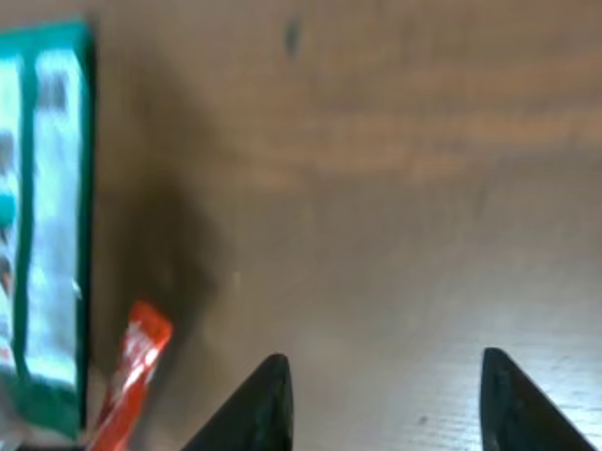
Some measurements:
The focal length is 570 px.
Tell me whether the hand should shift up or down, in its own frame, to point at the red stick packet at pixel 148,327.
down
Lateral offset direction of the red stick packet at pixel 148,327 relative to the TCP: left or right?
left
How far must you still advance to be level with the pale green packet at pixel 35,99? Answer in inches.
13.4 inches
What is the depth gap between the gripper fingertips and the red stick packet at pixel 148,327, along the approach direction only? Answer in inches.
8.3 inches
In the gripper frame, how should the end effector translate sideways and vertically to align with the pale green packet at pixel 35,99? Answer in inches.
left by 10.1 inches, down by 1.6 inches
